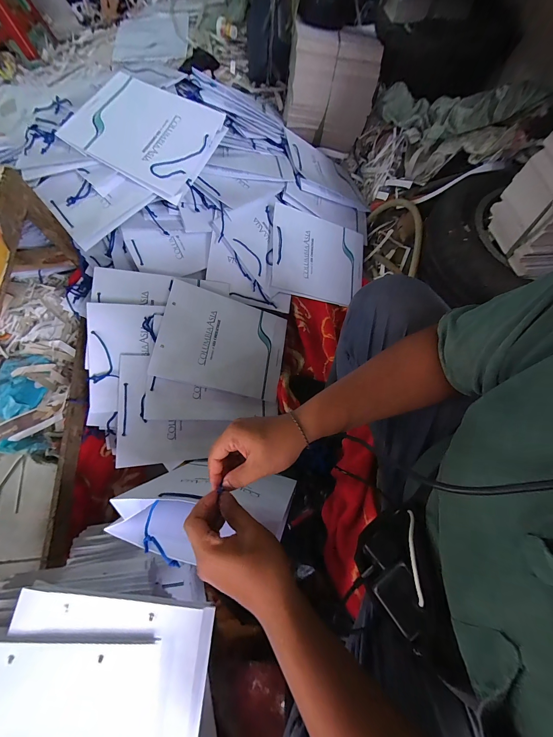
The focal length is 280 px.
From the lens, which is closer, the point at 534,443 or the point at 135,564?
the point at 534,443

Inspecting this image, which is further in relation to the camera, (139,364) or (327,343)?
(327,343)

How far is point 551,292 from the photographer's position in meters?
0.226

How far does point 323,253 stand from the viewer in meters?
0.898

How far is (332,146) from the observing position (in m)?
1.122

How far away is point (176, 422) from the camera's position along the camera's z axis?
703 millimetres

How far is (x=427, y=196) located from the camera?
2.984 feet

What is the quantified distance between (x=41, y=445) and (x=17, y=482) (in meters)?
0.138

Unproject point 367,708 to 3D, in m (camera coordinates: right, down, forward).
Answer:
(0.080, 0.300, 0.249)

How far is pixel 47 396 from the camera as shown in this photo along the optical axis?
2.717 feet

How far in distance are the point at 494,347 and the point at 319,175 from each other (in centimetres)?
90.5

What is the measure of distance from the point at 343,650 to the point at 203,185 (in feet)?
3.164

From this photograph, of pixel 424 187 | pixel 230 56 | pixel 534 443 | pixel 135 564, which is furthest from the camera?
pixel 230 56

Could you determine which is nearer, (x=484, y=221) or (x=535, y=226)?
(x=535, y=226)

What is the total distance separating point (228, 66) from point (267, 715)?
2.003 metres

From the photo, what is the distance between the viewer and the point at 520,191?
2.274 ft

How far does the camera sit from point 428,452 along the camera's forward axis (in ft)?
1.350

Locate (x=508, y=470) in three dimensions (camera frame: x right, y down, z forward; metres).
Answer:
(0.192, 0.084, 0.234)

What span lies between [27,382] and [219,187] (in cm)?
79.9

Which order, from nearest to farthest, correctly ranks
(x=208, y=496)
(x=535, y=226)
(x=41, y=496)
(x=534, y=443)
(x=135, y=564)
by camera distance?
(x=534, y=443), (x=208, y=496), (x=135, y=564), (x=535, y=226), (x=41, y=496)

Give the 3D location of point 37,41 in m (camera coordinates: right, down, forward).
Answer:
(-1.150, -1.578, 1.363)

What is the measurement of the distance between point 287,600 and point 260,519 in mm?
153

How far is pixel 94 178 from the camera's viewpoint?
2.317 ft
